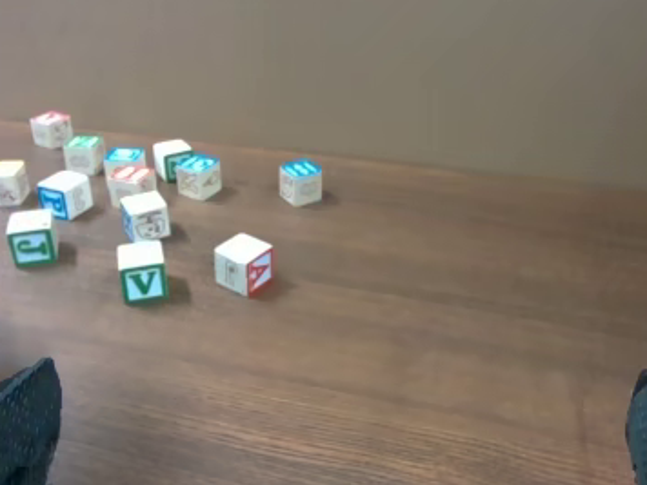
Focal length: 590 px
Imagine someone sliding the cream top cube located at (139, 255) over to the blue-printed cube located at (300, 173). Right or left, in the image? right
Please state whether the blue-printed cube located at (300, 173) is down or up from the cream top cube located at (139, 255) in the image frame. up
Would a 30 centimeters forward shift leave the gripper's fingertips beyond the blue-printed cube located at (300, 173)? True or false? false
